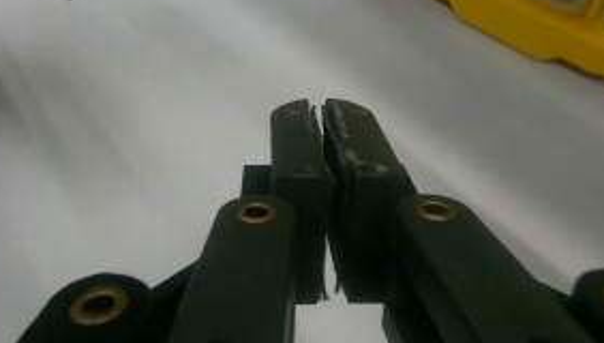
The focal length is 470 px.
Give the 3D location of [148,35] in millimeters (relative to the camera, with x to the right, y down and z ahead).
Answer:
(-92, -82, 273)

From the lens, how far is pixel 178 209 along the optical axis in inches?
7.91

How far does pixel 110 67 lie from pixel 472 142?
197 mm

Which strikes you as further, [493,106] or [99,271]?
[493,106]

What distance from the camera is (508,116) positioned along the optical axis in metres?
0.21

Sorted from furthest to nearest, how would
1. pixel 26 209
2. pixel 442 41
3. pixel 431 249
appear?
pixel 442 41, pixel 26 209, pixel 431 249

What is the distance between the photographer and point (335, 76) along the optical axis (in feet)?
0.78

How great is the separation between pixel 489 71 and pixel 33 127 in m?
0.23

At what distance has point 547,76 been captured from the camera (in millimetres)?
223

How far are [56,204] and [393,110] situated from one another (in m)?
0.16

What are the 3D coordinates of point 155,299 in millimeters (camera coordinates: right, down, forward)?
(-20, 17, 62)

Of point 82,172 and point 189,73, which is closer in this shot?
point 82,172

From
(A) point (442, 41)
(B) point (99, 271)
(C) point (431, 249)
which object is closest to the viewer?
(C) point (431, 249)

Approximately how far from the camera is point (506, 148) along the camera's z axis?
20.2 centimetres

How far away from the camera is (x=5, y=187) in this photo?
217 mm

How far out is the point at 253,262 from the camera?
0.205ft

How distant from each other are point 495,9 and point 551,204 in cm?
10.2

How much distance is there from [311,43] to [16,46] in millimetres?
185

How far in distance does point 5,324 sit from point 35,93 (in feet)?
0.43

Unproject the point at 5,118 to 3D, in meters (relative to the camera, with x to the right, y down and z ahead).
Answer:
(-0.160, -0.028, 0.243)

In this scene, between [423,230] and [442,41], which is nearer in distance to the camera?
[423,230]

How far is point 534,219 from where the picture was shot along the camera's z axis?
0.18 m

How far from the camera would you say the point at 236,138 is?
221mm
